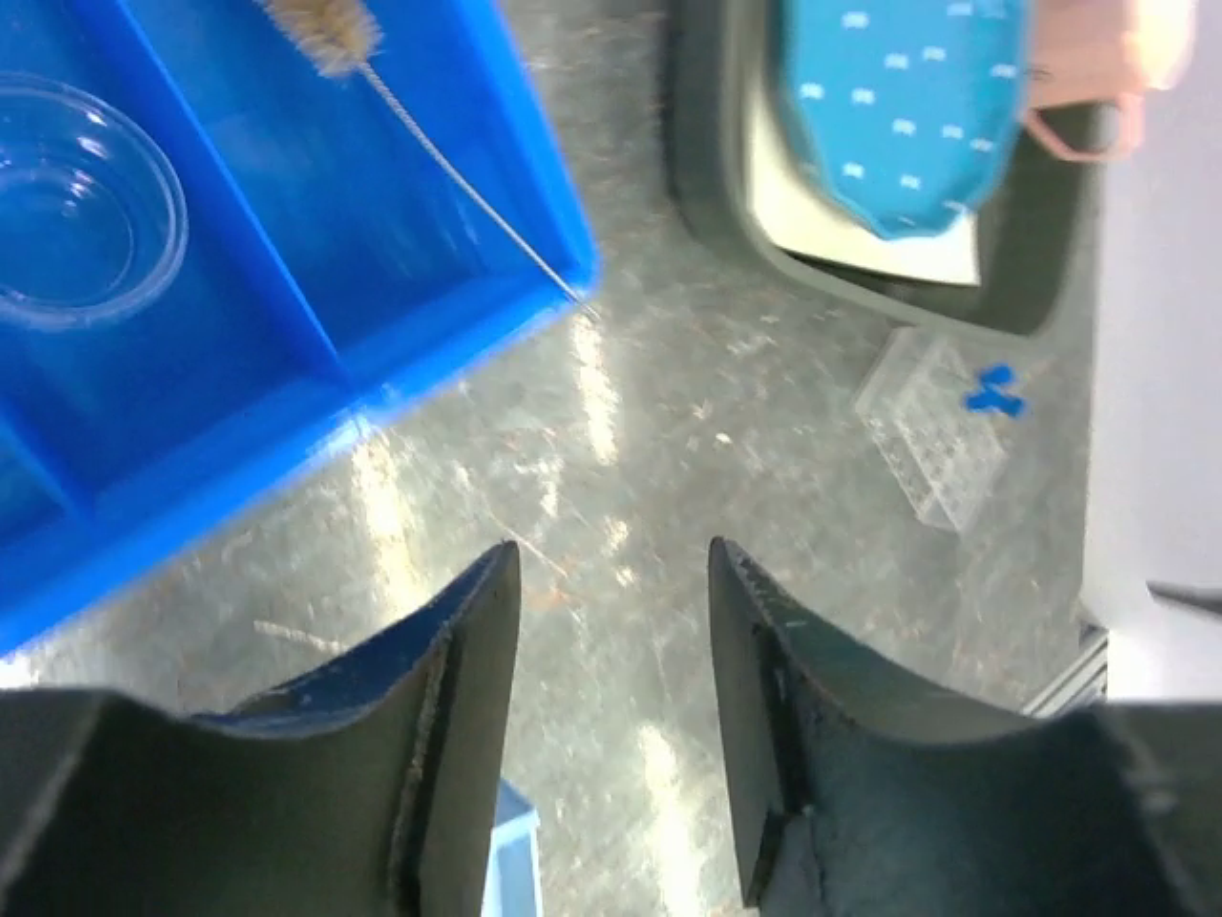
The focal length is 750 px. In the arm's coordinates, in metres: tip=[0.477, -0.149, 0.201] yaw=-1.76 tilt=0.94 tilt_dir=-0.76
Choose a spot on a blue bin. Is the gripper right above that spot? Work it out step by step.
Blue bin: at (346, 281)
Going straight down, the gripper lands at: (341, 459)
Gap right in the picture ≈ 0.004 m
Gap up in the picture ≈ 0.069 m
Picture right, in the arm's axes = (cos(yaw), sin(yaw)) = (cos(-1.76), sin(-1.76)) = (-0.188, -0.982)
Picture up, in the arm's axes = (-sin(yaw), cos(yaw)) = (0.982, -0.188)
Move = gap right × picture right + gap up × picture up = 0.004 × (-0.188, -0.982) + 0.069 × (0.982, -0.188) = (0.067, -0.017) m
Goal = tip + move = (0.477, -0.149) + (0.067, -0.017) = (0.544, -0.166) m
Distance to move = √(0.067² + (-0.017)²) = 0.069 m
Lined up (within 0.02 m)? 0.069 ≥ 0.02, so no
